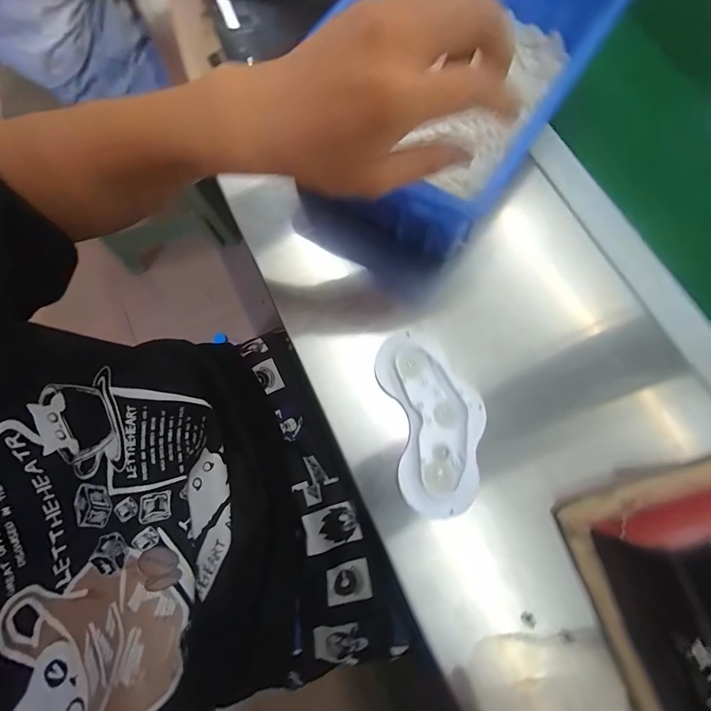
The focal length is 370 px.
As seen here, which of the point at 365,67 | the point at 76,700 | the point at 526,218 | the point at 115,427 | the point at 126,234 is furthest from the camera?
the point at 126,234

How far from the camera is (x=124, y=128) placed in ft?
0.80

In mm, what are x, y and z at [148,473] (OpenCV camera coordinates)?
(-183, 104, 325)

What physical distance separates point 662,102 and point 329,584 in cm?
69.5

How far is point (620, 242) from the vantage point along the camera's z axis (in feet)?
1.13

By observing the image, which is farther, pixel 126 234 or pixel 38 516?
pixel 126 234

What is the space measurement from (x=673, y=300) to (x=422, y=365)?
236 mm

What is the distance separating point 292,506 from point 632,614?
28.7 centimetres

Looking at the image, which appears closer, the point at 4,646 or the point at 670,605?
the point at 4,646

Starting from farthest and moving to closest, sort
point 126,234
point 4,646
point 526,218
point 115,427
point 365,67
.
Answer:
point 126,234 → point 526,218 → point 115,427 → point 4,646 → point 365,67

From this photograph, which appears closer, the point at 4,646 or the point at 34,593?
the point at 4,646

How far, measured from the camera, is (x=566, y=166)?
0.36 m

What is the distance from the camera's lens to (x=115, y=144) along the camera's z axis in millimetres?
248

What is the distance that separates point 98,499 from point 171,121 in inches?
10.76

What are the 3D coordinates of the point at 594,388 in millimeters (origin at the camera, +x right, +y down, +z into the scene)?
(672, 92, 1034)

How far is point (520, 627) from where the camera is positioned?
37.3cm

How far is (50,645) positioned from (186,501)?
12.2cm

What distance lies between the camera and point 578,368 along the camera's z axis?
1.10m

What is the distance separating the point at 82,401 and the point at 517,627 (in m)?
0.51

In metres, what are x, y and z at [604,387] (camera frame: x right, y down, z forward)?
(0.691, 0.088, 1.021)

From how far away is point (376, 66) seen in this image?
167mm

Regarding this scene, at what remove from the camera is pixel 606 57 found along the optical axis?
1.447 feet

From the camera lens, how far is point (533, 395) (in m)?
1.21
